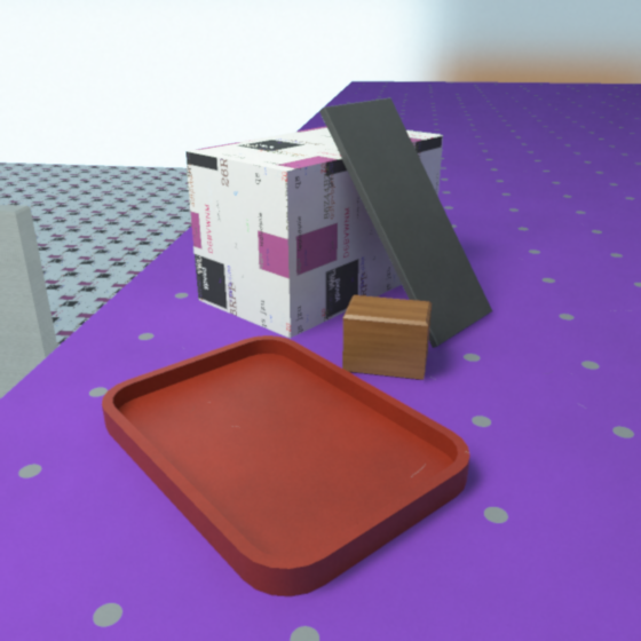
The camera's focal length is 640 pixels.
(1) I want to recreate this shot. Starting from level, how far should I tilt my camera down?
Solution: 25°
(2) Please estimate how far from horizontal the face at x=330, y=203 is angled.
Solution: 90°
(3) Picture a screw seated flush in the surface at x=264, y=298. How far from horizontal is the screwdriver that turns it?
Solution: 0°
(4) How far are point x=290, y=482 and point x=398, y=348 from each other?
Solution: 9 centimetres
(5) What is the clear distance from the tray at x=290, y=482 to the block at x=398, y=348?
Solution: 1 centimetre
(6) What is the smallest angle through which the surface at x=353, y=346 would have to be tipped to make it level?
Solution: 90°
